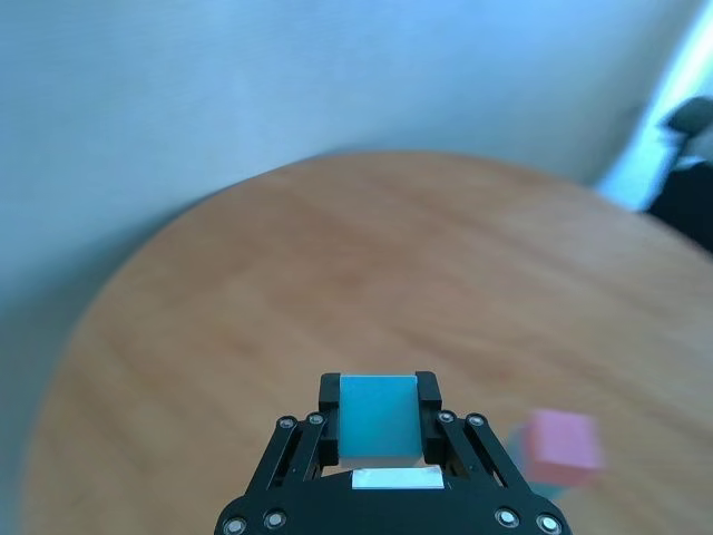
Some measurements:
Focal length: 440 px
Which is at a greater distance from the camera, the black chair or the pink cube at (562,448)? the black chair
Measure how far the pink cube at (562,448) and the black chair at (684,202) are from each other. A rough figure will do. ~109cm
